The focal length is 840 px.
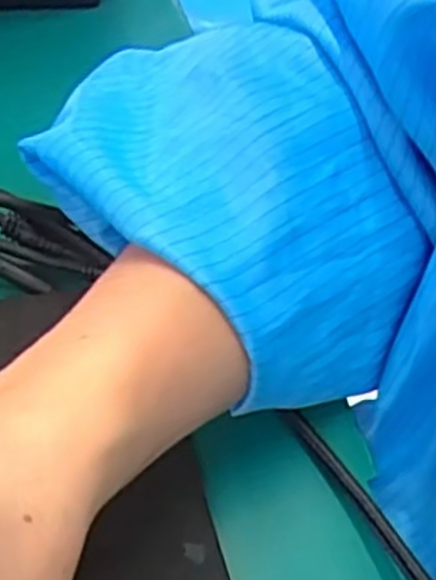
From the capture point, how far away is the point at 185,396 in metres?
0.220

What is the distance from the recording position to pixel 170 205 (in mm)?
246

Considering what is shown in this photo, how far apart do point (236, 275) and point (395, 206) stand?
67 mm

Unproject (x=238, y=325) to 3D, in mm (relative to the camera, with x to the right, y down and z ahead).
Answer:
(5, 10, 230)

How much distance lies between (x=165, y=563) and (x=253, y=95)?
5.71 inches

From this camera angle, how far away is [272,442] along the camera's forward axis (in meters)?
0.267

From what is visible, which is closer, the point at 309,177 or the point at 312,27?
the point at 309,177

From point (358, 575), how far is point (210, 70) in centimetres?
17.0

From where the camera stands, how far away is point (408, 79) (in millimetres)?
255

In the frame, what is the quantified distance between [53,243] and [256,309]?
0.103 meters

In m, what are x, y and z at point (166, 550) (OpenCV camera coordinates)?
(-0.014, 0.074, 0.230)

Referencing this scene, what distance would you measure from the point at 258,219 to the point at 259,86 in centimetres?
5.3

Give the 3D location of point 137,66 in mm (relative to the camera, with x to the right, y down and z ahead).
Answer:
(-31, -82, 326)

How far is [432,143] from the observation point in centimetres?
26.5

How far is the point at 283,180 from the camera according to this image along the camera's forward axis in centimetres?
25.2

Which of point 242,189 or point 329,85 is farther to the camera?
point 329,85

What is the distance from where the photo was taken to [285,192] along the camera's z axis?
0.251 m

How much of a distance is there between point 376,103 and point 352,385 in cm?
8.7

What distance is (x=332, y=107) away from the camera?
27.1 centimetres

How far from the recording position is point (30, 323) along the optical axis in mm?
278
